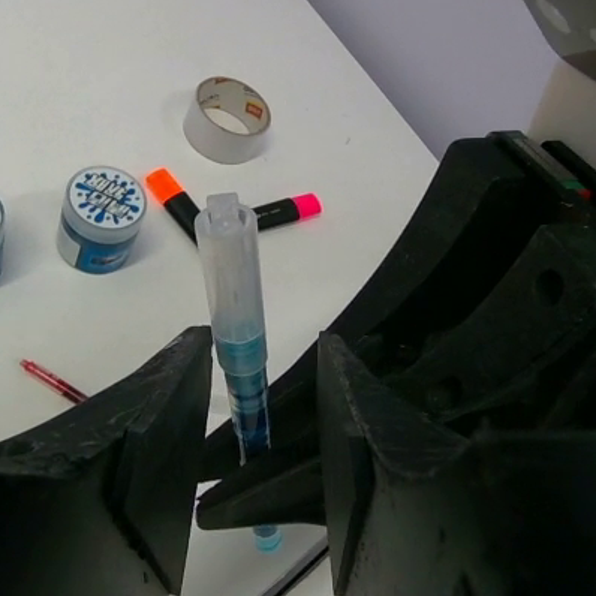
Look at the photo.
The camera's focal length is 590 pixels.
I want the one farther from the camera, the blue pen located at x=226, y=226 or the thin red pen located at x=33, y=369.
The thin red pen
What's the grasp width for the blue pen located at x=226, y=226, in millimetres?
~11 millimetres
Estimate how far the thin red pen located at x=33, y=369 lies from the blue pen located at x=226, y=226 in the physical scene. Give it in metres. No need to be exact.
~0.39 metres
